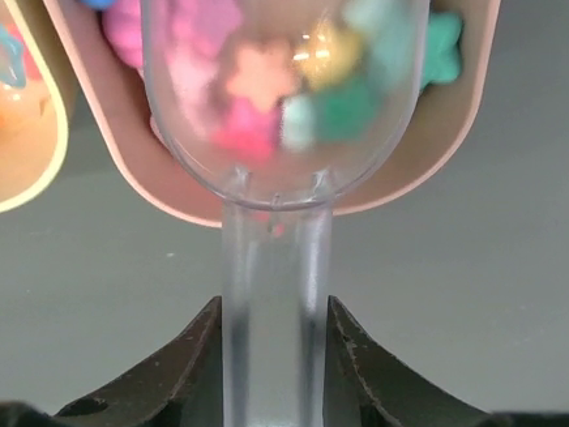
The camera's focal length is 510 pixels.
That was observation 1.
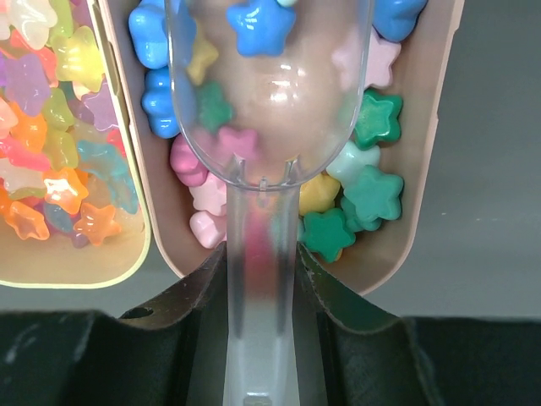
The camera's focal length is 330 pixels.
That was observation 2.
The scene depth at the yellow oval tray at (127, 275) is fifteen centimetres.
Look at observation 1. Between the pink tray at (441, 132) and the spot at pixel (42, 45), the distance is eleven centimetres.
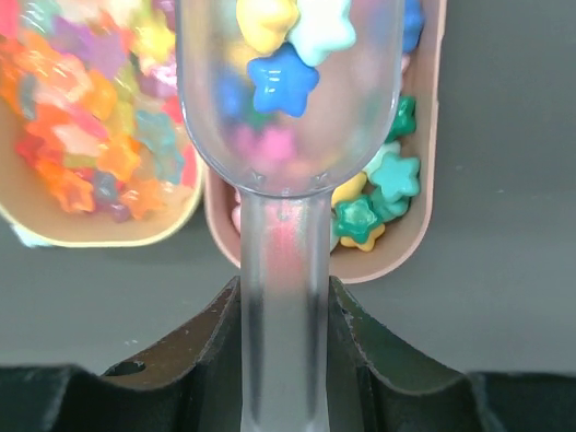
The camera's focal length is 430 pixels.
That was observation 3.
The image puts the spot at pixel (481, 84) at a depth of twenty-two centimetres.
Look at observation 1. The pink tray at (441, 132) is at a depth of fifteen centimetres.
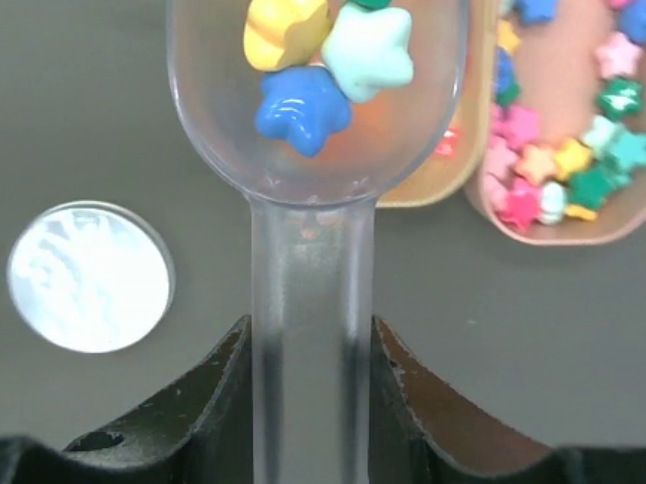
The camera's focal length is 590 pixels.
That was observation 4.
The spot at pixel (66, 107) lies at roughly thirty-one centimetres from the camera.
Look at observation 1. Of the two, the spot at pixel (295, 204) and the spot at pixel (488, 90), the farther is the spot at pixel (488, 90).
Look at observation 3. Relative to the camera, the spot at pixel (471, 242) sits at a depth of twenty-four centimetres.
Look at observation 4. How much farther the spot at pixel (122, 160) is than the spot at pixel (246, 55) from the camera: twenty-one centimetres.
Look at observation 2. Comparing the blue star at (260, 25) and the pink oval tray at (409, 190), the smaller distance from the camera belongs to the blue star.
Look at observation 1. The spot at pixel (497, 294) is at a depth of thirty centimetres.
